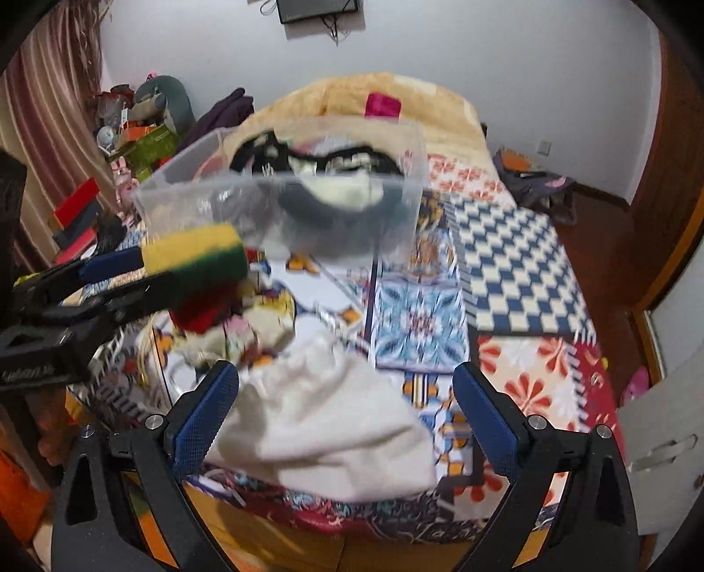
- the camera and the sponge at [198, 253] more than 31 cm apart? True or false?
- False.
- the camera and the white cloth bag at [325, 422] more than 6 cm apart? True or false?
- True.
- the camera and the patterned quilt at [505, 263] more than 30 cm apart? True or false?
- False.
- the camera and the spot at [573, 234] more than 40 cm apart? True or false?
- True.
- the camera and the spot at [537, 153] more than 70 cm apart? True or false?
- True.
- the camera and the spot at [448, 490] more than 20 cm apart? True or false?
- False.
